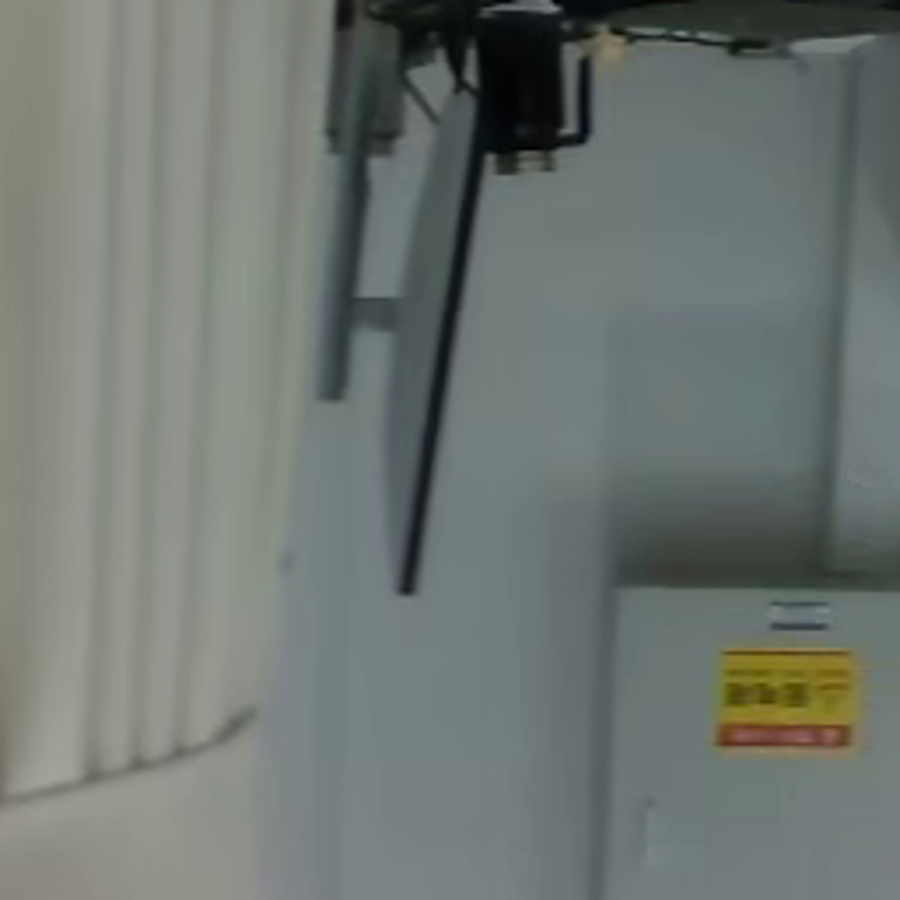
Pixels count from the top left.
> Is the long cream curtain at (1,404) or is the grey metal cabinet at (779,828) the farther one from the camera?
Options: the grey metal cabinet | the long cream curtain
the grey metal cabinet
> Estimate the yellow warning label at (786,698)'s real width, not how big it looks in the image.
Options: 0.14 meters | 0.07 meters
0.14 meters
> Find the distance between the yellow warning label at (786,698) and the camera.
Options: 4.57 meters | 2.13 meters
2.13 meters
